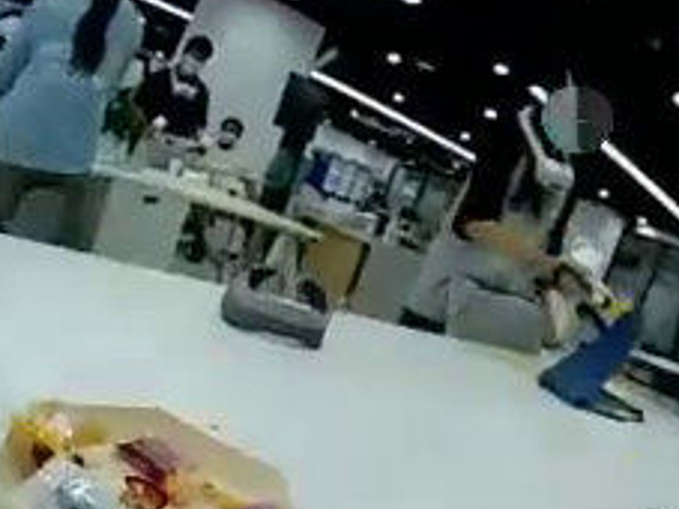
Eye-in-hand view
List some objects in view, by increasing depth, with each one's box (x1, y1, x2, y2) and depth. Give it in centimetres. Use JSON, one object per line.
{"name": "wrapped snack", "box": [12, 410, 78, 467], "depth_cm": 33.3}
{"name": "wrapped snack", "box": [117, 437, 188, 488], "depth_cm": 40.6}
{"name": "white office chair", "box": [446, 284, 547, 353], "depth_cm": 178.1}
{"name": "computer monitor", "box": [275, 72, 329, 150], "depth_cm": 381.5}

